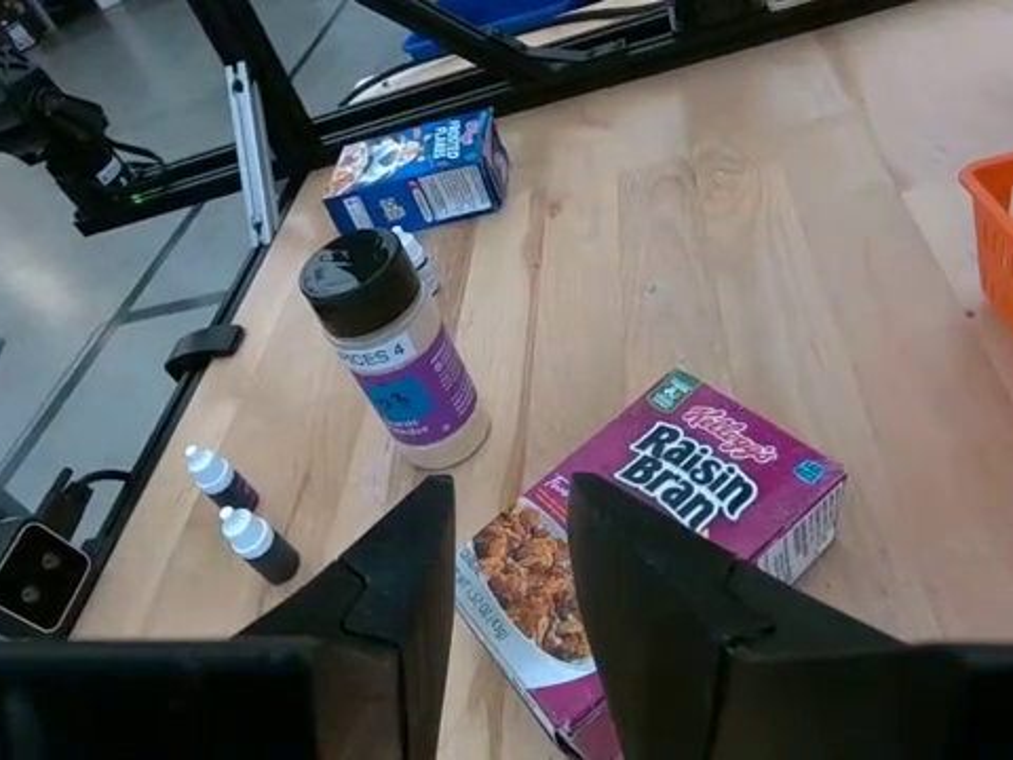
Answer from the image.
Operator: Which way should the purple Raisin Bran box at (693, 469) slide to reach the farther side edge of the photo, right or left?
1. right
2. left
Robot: 2. left
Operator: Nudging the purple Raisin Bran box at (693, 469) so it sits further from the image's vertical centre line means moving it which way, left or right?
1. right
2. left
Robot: 1. right
